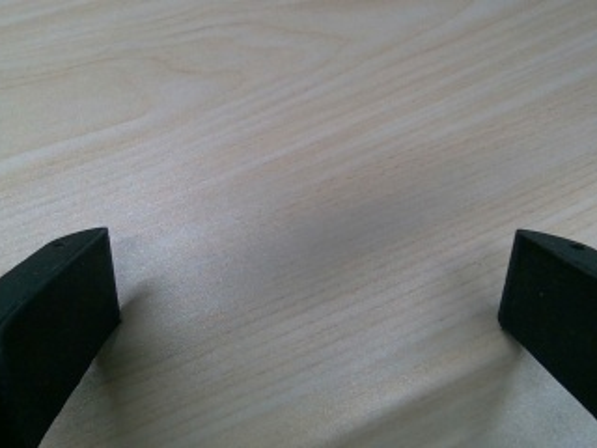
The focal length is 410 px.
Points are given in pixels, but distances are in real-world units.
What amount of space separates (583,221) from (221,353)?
12.8 centimetres

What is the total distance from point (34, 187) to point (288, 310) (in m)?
0.096

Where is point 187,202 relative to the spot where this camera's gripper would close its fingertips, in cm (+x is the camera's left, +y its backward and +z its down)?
(3.9, -2.1, -1.5)

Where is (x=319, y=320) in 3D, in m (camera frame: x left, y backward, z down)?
(-0.006, -0.121, 0.029)

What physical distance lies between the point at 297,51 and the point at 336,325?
115mm

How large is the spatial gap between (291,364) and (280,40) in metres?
0.132

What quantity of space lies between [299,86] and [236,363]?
4.26 inches

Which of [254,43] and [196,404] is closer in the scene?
[196,404]

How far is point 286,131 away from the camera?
152mm

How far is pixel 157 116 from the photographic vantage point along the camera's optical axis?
151mm

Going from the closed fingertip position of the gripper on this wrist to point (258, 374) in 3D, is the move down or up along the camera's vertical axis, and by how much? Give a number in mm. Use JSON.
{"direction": "down", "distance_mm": 35}

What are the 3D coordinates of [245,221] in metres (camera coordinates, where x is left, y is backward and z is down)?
(0.018, -0.134, -0.001)

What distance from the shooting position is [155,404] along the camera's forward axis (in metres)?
0.108

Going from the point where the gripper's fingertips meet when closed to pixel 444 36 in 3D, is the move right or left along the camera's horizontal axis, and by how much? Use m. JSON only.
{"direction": "right", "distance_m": 0.062}

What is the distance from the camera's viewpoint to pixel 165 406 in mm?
108

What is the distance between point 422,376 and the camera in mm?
117

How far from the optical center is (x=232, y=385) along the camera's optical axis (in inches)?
4.39

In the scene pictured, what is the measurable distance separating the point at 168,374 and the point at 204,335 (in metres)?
0.014

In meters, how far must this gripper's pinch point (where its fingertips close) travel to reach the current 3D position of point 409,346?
0.042

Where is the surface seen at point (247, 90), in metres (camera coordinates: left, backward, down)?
(0.020, -0.159, -0.053)

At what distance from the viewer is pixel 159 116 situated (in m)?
0.151

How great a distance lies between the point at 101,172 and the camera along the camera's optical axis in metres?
0.137

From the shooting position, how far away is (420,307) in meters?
0.126
